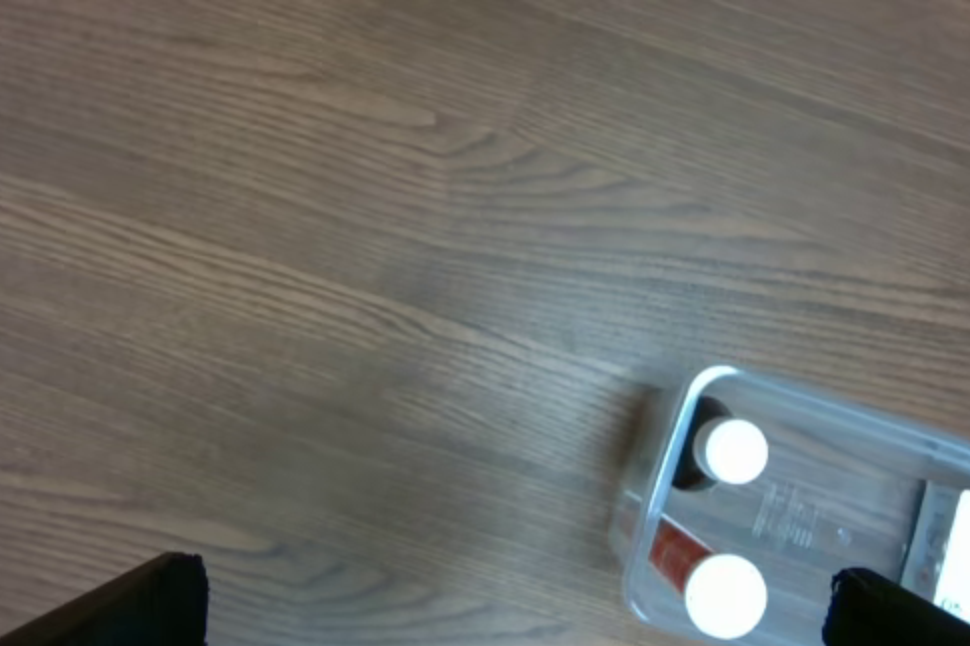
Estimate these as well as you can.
Does the white cap at (727,597) fit in 2 cm of space side to side? True or false?
false
What's farther from the viewpoint: the container at (817,497) or the white cap at (727,597)? Answer in a sentence.
In terms of distance to the camera, between the container at (817,497) and the white cap at (727,597) the larger belongs to the container.
